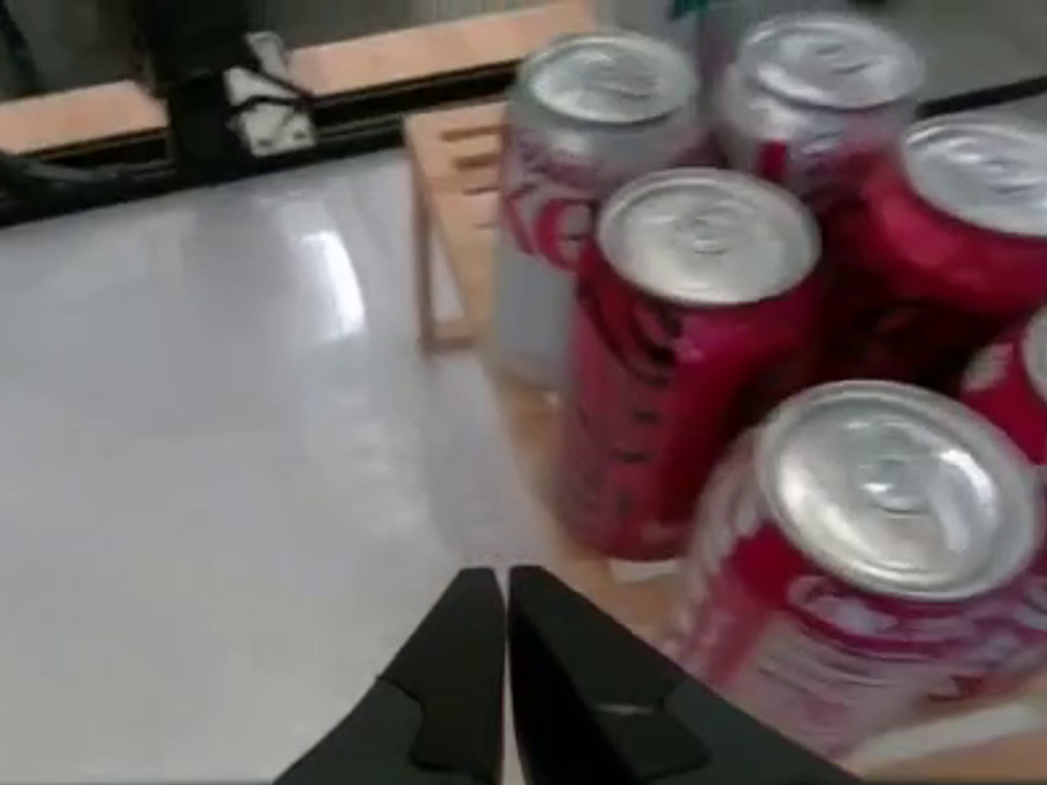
What is the real-world size of the cans @ x=699, y=347 at its longest? Approximately 4.9 inches.
Jaw opening for the cans @ x=699, y=347? Approximately 2.3 inches.
Compute the depth of the cans @ x=699, y=347 in camera coordinates. Approximately 8.4 inches.
